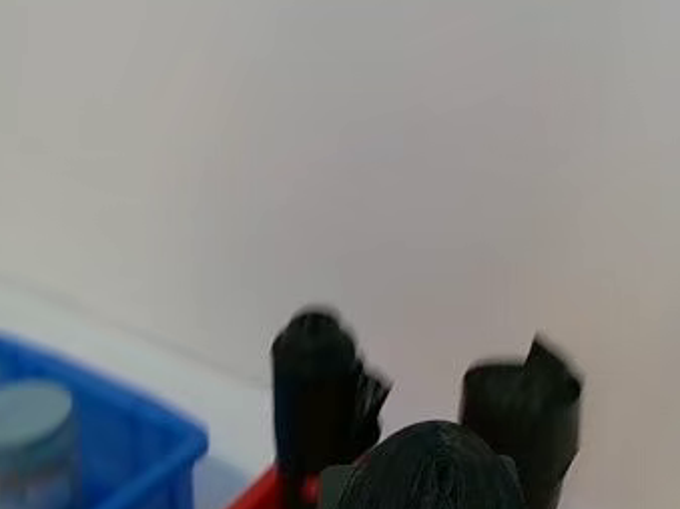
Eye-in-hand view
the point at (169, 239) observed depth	56.7 cm
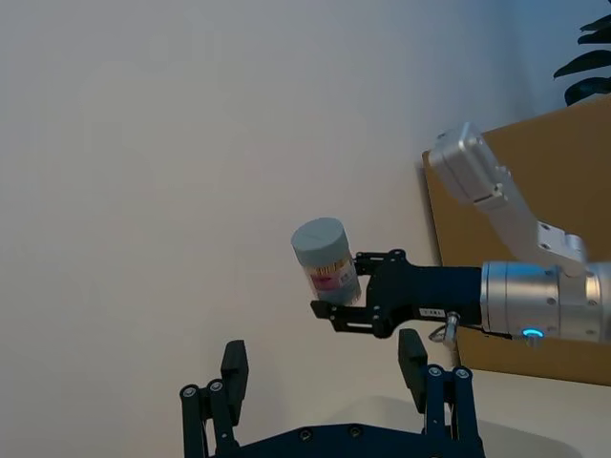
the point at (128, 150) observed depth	43.8 cm
